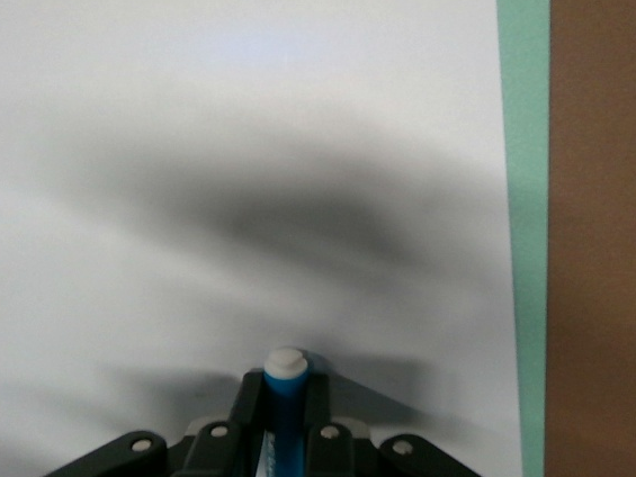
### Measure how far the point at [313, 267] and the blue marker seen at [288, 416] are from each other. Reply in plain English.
Best guess: 5.3 cm.

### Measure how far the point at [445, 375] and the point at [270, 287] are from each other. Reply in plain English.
Best guess: 7.2 cm.

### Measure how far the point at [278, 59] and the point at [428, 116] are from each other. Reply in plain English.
Best guess: 5.2 cm.

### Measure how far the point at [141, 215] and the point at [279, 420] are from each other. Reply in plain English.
Best guess: 8.7 cm.

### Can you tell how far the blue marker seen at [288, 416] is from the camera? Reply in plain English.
Somewhere near 15.1 cm.

